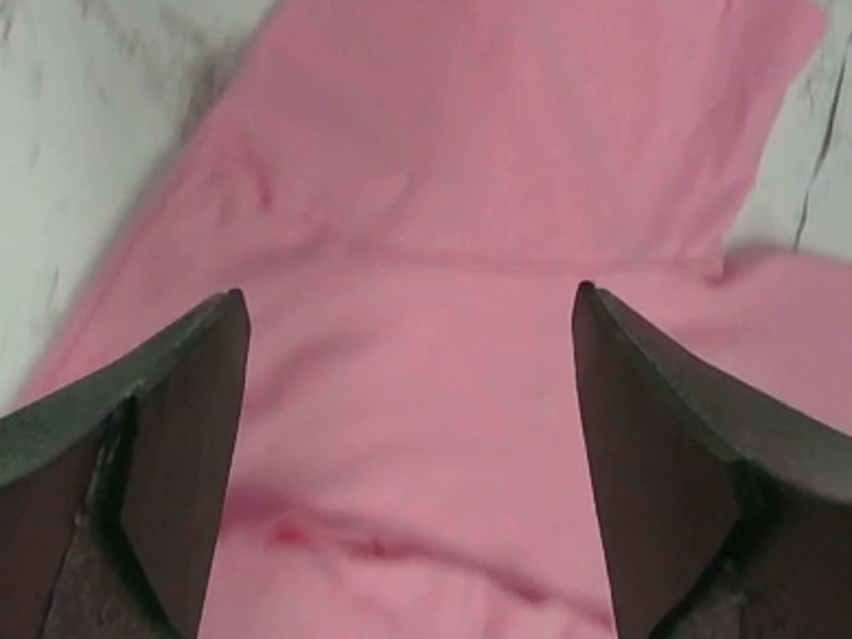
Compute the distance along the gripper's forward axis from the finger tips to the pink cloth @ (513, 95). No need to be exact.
13 centimetres in the pointing direction.
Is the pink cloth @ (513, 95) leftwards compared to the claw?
No.
